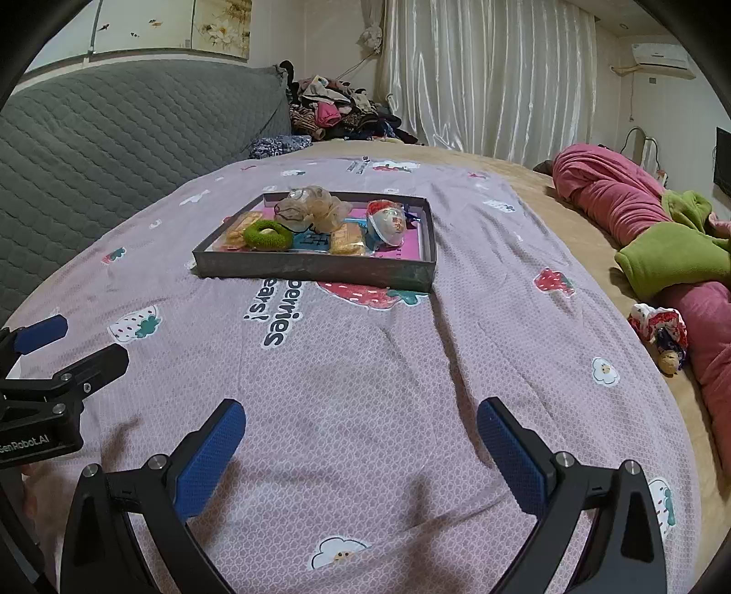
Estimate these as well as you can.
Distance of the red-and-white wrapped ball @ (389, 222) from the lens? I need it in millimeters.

339 millimeters.

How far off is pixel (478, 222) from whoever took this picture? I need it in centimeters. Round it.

44 centimeters.

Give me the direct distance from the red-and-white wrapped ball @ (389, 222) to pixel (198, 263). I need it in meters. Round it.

0.25 meters.

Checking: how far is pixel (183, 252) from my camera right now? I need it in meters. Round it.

0.37 meters.

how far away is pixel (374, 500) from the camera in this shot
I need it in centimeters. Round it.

13 centimeters.

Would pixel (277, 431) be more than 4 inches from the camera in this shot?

Yes.

